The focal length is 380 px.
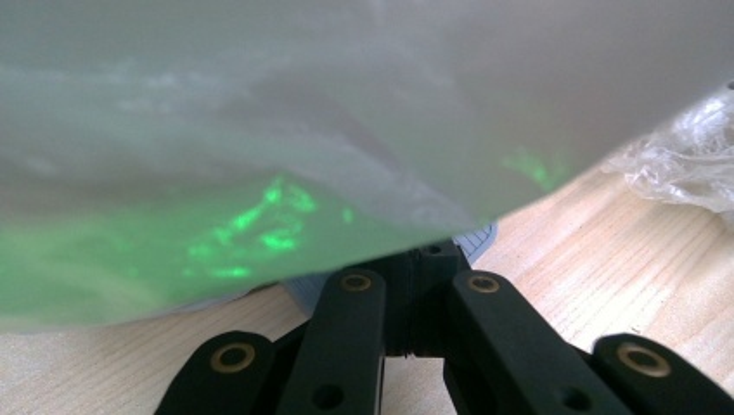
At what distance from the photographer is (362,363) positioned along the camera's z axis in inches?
2.02

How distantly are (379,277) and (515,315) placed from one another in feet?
0.087

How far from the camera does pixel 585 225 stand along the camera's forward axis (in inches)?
5.67

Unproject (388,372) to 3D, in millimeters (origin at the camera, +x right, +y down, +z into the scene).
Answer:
(6, 47, 108)

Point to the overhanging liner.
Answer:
[303, 130]

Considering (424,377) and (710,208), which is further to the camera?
(710,208)

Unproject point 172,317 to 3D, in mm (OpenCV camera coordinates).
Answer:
(-58, 33, 111)

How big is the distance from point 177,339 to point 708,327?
0.568 ft

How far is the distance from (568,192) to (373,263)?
0.106 meters

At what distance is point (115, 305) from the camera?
103 millimetres

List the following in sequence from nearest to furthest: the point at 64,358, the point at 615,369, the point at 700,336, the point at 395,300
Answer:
the point at 615,369, the point at 395,300, the point at 64,358, the point at 700,336

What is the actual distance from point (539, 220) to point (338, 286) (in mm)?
99

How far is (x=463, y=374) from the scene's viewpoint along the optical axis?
0.215 ft

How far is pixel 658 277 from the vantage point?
13.6cm

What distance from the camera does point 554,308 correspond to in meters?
0.124

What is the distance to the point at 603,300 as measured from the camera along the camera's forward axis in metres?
0.128

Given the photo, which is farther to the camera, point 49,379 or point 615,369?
point 49,379

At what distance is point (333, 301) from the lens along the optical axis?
0.068 meters
